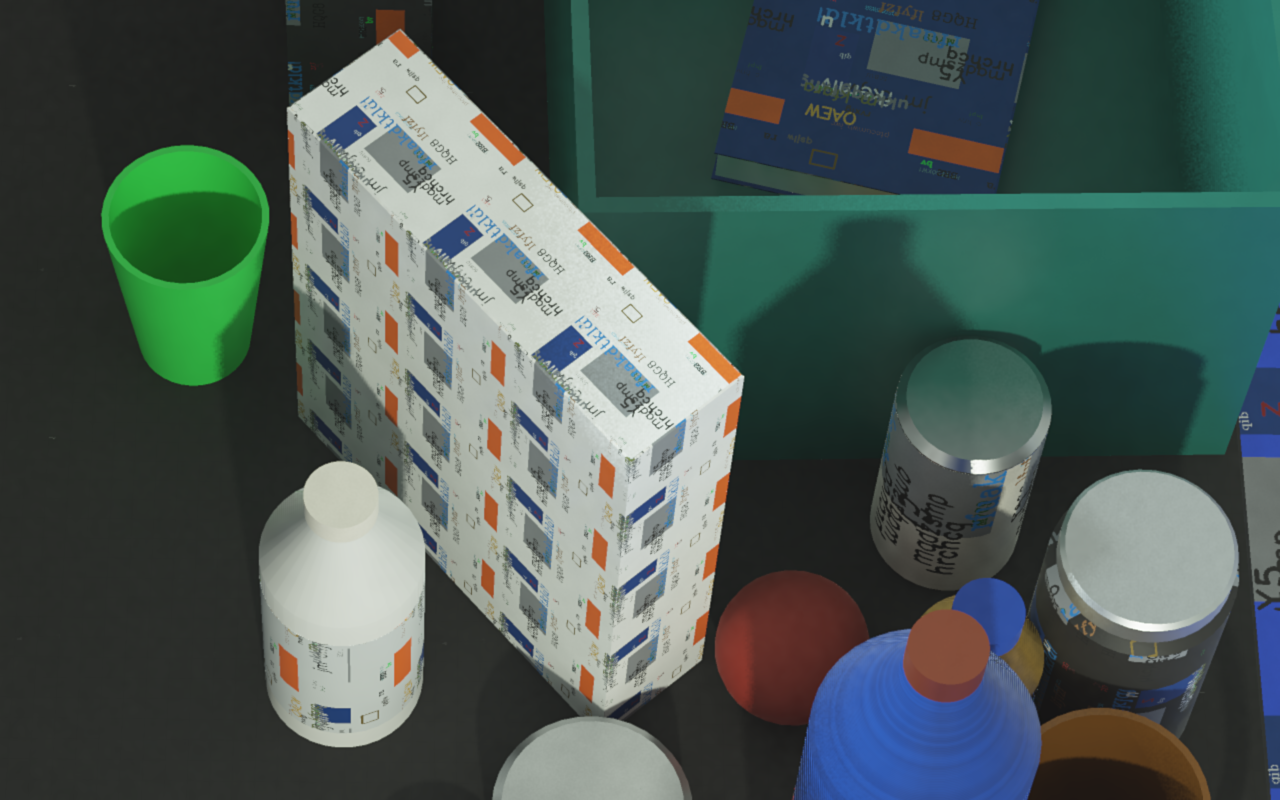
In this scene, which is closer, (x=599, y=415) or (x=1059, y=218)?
(x=599, y=415)

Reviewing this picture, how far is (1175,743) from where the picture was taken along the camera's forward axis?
1.821m

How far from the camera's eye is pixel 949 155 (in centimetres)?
204.0

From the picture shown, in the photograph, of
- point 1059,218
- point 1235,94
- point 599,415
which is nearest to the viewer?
point 599,415

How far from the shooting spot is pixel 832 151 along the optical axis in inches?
80.24

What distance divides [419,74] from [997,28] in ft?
1.314

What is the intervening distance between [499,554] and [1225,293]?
32.5 cm

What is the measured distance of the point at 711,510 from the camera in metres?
1.803

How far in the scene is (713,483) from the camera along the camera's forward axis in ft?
5.838

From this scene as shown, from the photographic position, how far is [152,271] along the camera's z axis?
6.520 feet

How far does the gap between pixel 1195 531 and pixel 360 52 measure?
1.424ft

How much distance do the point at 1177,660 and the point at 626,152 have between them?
396 millimetres

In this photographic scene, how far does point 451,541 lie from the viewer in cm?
192.3

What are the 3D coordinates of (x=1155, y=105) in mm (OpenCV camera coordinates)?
(242, -138, 2087)

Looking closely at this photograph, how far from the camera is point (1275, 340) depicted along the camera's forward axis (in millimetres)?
2951

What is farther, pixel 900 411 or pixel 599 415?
pixel 900 411

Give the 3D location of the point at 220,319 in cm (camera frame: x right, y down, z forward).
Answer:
(-18.3, -3.5, 193.4)

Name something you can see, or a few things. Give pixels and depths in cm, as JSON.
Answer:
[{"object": "box", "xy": [507, 380], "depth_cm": 174.6}, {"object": "jar", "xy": [1134, 598], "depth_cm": 180.4}]
